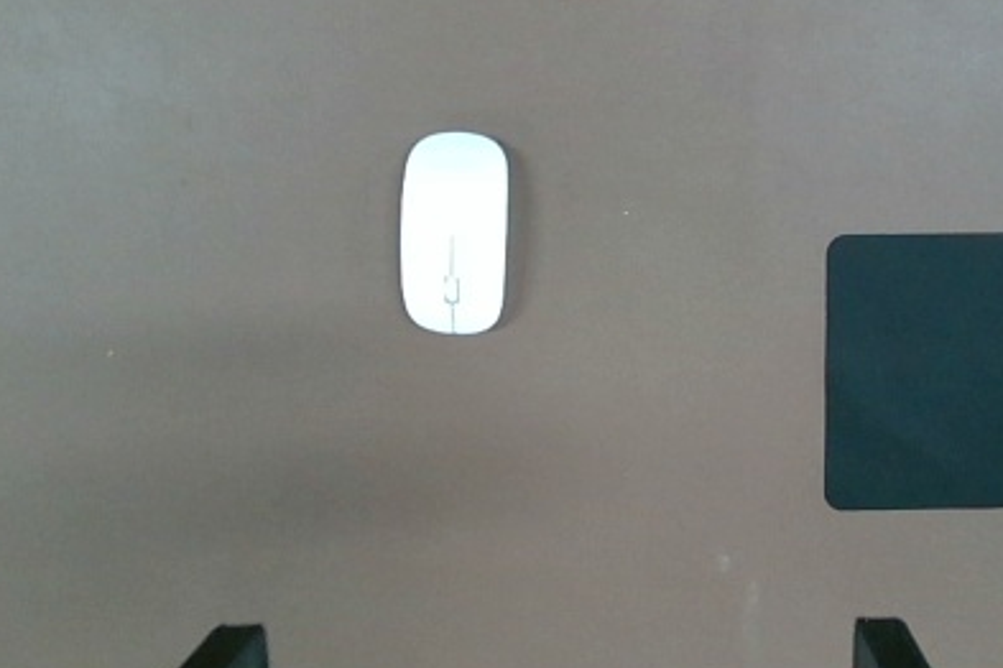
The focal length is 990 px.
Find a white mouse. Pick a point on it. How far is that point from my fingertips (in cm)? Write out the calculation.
Where the fingertips would meet: pixel (566, 639), depth ~ 16.4 cm
White mouse: pixel (453, 210), depth ~ 54.3 cm
Ahead = object depth - fingertip depth = 54.3 - 16.4 = 37.9 cm
Right of the fingertips ~ -8.6 cm
Down from the fingertips ~ -9.3 cm
Total distance = sqrt(ahead**2 + right**2 + down**2) = sqrt(37.9**2 + (-8.6)**2 + (-9.3)**2) = 40.0 cm
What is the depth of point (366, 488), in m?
0.578
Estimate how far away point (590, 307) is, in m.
0.565
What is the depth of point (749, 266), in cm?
56.2
